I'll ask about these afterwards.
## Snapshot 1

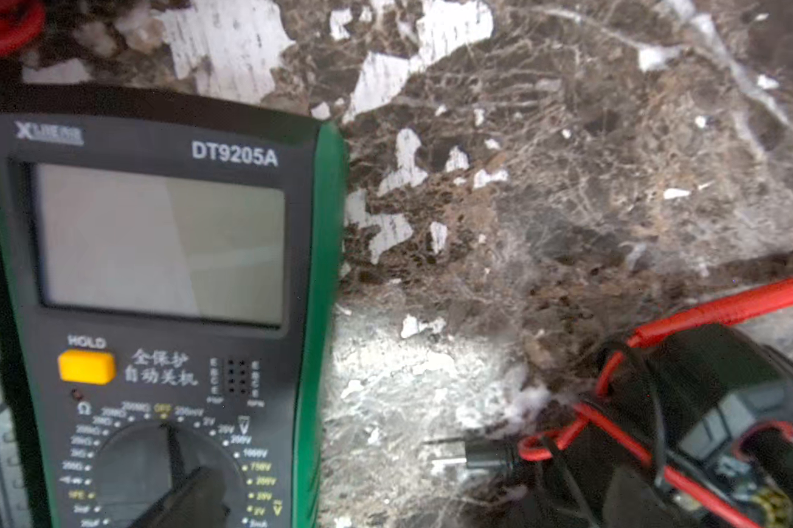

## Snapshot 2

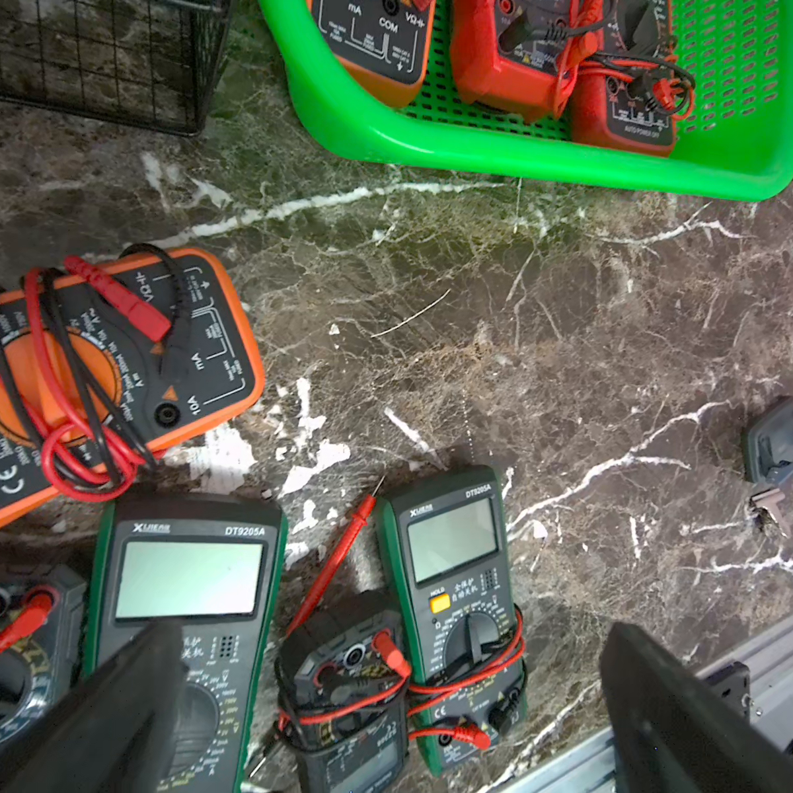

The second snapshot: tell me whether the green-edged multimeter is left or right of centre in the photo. left
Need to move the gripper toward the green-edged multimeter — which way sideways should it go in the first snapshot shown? left
